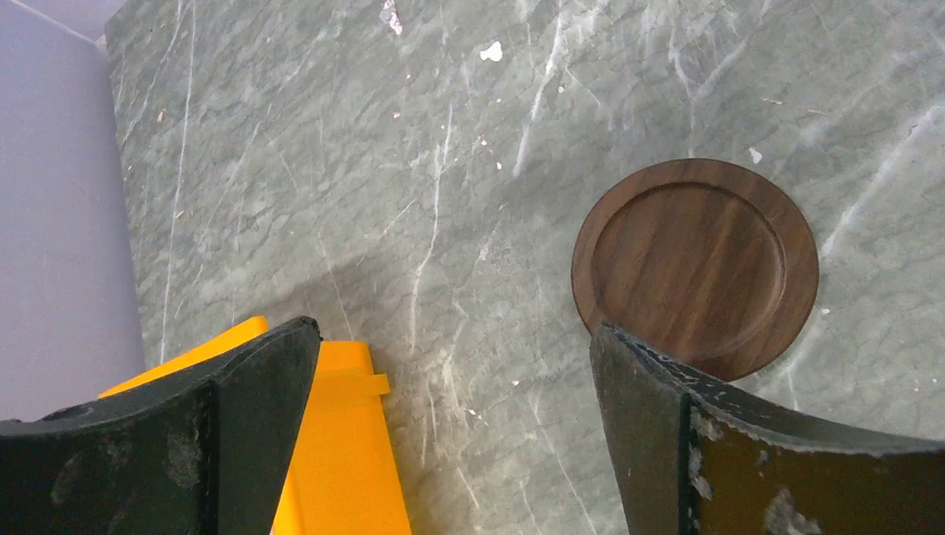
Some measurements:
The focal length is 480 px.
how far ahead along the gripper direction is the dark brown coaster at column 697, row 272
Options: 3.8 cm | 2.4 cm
3.8 cm
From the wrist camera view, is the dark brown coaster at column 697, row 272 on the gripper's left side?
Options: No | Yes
No
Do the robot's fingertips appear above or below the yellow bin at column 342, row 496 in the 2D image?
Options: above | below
above
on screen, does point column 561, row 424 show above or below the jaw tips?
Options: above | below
below
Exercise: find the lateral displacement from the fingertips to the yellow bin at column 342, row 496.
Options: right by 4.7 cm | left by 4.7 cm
left by 4.7 cm
